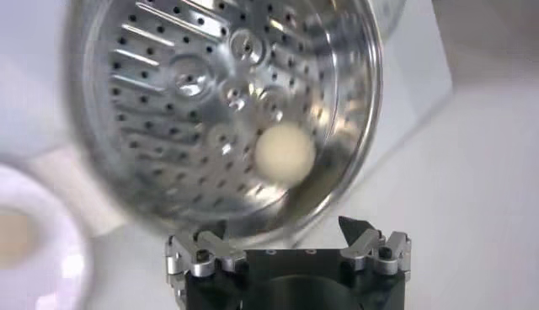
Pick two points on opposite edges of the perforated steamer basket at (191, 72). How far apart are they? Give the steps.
True size ≈ 29.4 cm
Edges: (72, 121), (376, 121)
Apparent size = 376 − 72 = 304 px
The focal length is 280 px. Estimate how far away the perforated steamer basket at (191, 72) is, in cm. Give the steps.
Distance from the camera = focal length × true size / apparent size = 280 × 29.4 / 304 = 27.1 cm
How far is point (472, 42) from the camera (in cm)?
71.3
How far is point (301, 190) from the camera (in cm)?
32.9
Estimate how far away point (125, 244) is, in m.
0.425
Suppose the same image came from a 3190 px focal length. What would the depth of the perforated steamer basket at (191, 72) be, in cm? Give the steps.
Distance from the camera = focal length × true size / apparent size = 3190 × 29.4 / 304 = 308.5 cm
